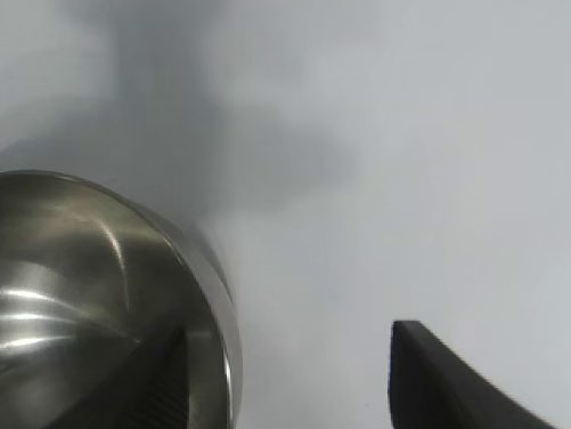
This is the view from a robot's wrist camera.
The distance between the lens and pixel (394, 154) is 32 centimetres.
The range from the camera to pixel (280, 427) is 33 centimetres.
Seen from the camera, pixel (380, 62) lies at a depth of 33 centimetres.
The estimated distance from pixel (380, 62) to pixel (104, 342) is 23 centimetres.
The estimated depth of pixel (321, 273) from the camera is 33 centimetres.
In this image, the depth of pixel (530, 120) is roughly 31 centimetres.
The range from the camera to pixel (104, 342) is 34 centimetres.
